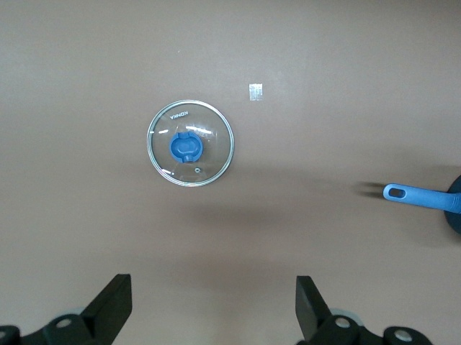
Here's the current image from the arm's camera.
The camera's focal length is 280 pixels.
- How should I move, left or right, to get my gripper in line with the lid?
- Left.
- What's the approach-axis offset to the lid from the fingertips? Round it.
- 35 cm.
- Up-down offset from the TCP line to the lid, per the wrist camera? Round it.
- Up 11 cm.
